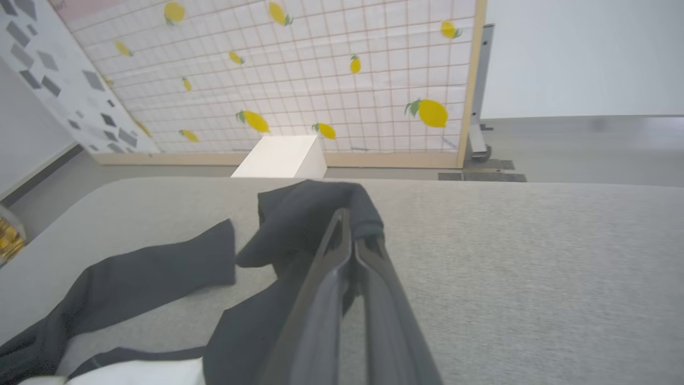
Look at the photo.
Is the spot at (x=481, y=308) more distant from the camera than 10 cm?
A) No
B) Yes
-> B
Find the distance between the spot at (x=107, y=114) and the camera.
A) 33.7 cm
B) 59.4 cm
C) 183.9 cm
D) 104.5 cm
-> D
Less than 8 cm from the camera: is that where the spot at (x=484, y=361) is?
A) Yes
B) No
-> B
